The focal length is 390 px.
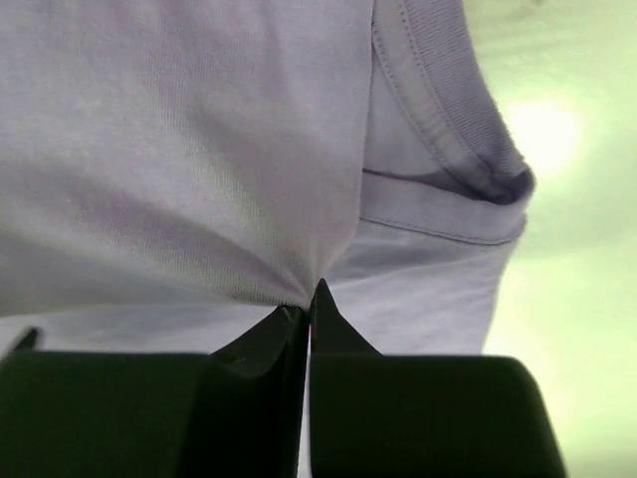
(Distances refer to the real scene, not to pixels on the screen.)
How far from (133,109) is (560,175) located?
0.510 feet

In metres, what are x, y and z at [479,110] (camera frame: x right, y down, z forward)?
(0.050, -0.041, 0.128)

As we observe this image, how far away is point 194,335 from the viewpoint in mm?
212

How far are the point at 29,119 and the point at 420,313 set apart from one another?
0.177 meters

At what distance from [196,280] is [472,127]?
0.118m

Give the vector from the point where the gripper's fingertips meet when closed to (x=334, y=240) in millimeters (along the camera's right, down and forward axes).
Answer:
(9, -17, 5)

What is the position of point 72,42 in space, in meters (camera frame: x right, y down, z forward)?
(-0.076, -0.058, 0.115)

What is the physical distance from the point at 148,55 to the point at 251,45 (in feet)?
0.103

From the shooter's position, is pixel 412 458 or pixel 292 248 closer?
pixel 412 458

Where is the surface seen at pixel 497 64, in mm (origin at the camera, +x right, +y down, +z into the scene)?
(54, -55, 123)

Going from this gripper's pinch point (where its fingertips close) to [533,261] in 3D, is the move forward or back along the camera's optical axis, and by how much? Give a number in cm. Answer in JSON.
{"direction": "forward", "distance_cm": 2.7}

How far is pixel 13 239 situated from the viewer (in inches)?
6.21

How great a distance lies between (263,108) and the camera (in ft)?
0.420

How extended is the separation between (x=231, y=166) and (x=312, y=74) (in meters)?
0.042

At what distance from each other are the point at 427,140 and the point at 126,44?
0.100m

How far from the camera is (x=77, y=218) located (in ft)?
0.486

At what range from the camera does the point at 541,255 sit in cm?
17.4

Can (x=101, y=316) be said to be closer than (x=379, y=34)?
No

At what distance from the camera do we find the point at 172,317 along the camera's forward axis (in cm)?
20.3

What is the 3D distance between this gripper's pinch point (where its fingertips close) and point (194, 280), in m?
0.049

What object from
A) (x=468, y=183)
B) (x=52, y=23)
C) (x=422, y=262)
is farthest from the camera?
(x=422, y=262)

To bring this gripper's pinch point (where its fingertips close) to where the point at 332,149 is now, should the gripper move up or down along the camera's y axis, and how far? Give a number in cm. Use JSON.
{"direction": "up", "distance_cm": 4.9}

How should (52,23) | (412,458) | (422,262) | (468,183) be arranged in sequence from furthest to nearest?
(422,262), (468,183), (52,23), (412,458)

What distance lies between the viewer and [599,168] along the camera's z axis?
0.146 m

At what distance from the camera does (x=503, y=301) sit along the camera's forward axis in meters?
0.193

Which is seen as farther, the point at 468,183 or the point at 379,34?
the point at 468,183

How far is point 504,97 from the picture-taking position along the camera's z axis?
0.425 ft
